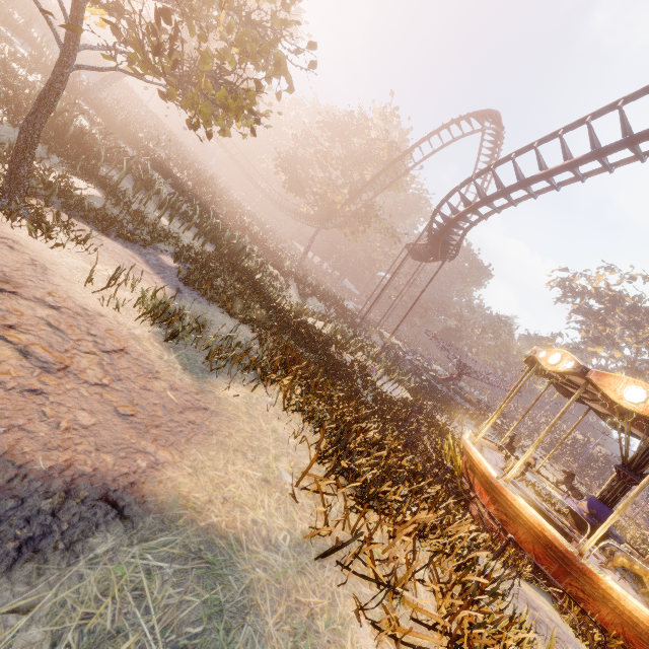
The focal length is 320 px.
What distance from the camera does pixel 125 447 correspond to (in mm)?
2568

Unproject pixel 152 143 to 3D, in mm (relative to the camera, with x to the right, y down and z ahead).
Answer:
(-14326, -15087, 27047)

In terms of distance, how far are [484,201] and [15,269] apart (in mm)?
16932

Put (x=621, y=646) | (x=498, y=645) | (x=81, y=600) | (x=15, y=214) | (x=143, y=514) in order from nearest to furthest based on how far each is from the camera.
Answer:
(x=81, y=600), (x=143, y=514), (x=498, y=645), (x=15, y=214), (x=621, y=646)

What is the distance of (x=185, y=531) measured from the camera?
2258 millimetres

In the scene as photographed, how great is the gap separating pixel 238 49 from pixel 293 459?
17.1 feet

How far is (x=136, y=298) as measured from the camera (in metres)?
5.15

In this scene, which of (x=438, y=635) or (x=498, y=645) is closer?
(x=438, y=635)

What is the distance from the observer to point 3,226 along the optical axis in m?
4.57

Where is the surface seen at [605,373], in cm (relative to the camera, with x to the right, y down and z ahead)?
(662, 116, 763)

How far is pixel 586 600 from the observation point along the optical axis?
6.86 meters

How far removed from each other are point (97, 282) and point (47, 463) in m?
3.51

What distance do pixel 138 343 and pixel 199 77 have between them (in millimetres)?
3783

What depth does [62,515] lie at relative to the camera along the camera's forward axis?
6.23 ft

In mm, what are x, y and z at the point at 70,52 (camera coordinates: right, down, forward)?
(-3550, -3805, 4535)

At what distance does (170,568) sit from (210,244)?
44.1 ft

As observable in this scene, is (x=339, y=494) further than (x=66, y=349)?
Yes

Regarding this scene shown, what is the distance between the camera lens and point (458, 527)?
4.40 metres

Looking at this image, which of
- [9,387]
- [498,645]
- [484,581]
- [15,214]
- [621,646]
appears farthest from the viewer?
[621,646]

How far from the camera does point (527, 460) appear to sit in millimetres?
9156

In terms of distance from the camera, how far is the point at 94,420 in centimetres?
263

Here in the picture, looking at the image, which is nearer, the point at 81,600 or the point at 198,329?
the point at 81,600

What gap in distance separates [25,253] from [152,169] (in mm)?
16200
